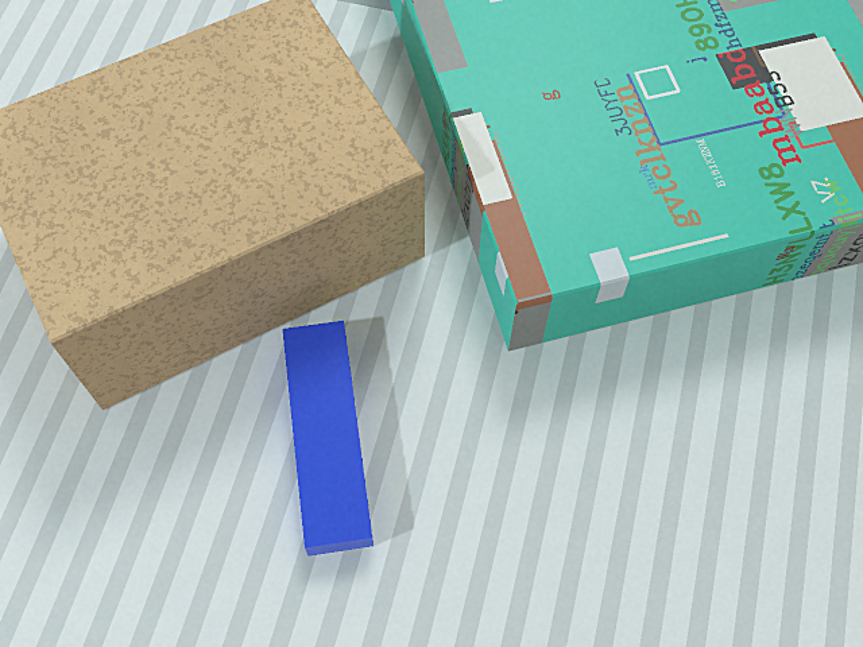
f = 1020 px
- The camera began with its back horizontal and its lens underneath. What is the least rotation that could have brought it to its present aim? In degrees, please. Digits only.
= 26
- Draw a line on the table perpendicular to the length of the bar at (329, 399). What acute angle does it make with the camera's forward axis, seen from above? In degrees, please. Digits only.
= 81
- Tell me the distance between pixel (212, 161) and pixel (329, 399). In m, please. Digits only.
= 0.09
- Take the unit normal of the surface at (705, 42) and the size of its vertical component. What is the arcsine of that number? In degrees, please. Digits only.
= 90
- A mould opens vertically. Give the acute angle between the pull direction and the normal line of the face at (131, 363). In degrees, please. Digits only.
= 90
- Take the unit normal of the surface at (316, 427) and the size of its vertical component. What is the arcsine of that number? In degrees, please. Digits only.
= 90
